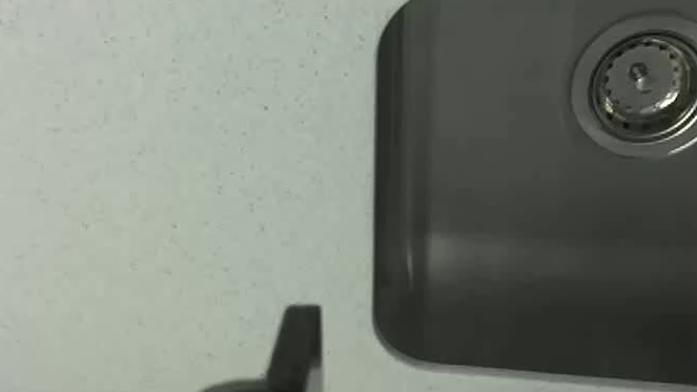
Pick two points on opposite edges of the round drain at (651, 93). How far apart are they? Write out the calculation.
Real span ≈ 11.1 cm
Opposite edges: (651, 15), (651, 156)
Span in the image = 156 - 15 = 141 px
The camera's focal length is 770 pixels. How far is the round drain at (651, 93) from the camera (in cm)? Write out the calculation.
Distance = focal length × real span / span in the image = 770 × 11.1 / 141 = 60.6 cm
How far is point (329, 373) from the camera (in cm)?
55.5
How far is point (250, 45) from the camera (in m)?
0.44
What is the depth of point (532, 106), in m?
0.60
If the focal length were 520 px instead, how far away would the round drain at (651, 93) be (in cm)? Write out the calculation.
Distance = focal length × real span / span in the image = 520 × 11.1 / 141 = 40.9 cm
